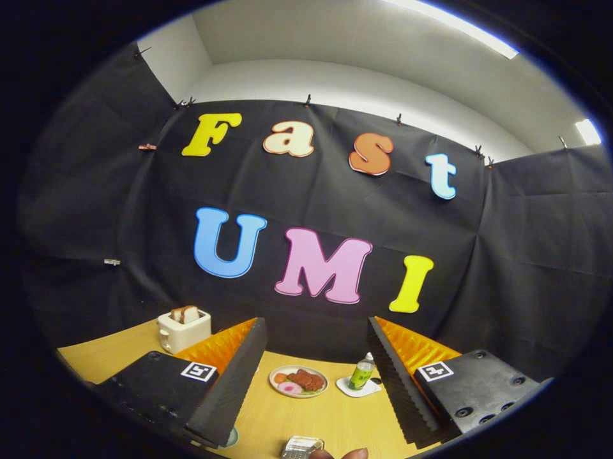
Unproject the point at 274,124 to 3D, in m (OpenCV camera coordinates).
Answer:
(-0.158, -0.573, 0.873)

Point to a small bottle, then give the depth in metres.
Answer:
[362, 372], 0.467 metres

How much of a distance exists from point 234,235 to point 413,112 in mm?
1249

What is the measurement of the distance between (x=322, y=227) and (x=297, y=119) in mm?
615

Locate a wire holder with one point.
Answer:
(301, 447)

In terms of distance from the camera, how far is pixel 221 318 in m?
0.816

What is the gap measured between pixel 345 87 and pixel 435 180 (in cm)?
86.4

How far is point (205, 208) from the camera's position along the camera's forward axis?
849 mm

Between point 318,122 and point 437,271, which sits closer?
point 437,271

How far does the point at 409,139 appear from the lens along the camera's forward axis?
82.7 centimetres

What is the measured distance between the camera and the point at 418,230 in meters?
0.781

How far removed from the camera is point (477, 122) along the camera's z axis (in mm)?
920

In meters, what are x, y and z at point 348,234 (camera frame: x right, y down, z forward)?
(0.162, 0.024, 0.799)

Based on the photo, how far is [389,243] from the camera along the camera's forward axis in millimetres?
787

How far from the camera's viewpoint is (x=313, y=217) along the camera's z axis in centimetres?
81.3

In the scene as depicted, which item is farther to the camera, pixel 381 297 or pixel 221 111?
pixel 221 111

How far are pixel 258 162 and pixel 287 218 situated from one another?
1.047ft

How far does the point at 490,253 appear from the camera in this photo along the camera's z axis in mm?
685
